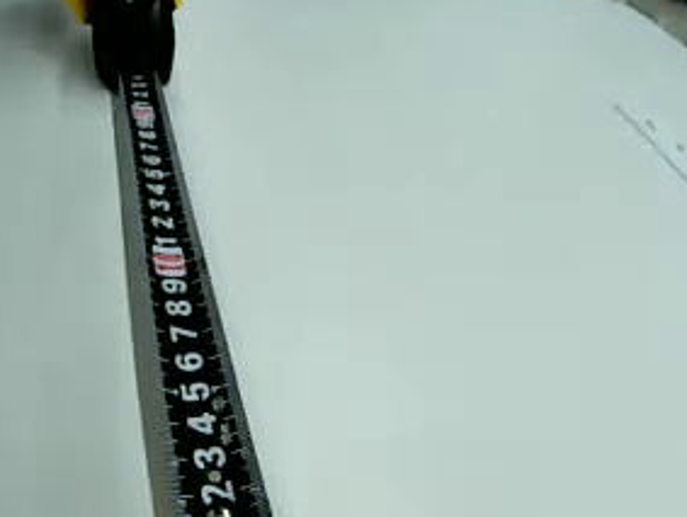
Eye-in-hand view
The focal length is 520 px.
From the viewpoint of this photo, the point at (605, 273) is 22.5 centimeters away.
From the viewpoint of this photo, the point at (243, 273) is 18.1 centimeters away.
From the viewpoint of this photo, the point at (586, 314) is 20.4 centimeters away.
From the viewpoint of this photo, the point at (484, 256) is 21.3 centimeters away.
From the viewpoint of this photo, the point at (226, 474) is 11.8 centimeters away.
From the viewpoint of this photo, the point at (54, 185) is 19.2 centimeters away.
